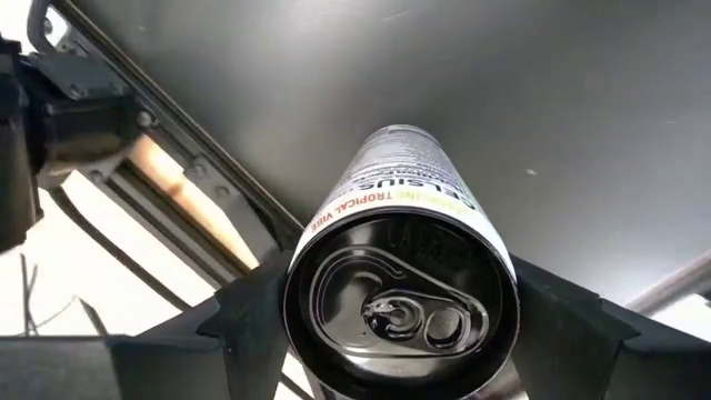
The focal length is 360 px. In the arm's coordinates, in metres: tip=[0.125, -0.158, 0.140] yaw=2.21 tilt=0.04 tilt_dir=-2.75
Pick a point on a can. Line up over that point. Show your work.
Can: at (401, 296)
Spot straight below the gripper: (392, 266)
Error right in the image ≈ 0.000 m
Error up in the image ≈ 0.005 m (measured in the arm's xy plane; from this camera angle, the point appears below the landing spot)
Image right, in the arm's axes = (cos(yaw), sin(yaw)) = (cos(2.21), sin(2.21)) = (-0.597, 0.803)
Image up, in the arm's axes = (-sin(yaw), cos(yaw)) = (-0.803, -0.597)
Move = error right * image right + error up * image up = 0.000 * (-0.597, 0.803) + 0.005 * (-0.803, -0.597) = (-0.004, -0.003) m
Goal = tip + move = (0.125, -0.158) + (-0.004, -0.003) = (0.121, -0.161) m
Distance to move = sqrt((-0.004)^2 + (-0.003)^2) = 0.005 m
Already lined up (within 0.02 m)? 0.005 < 0.02, so yes
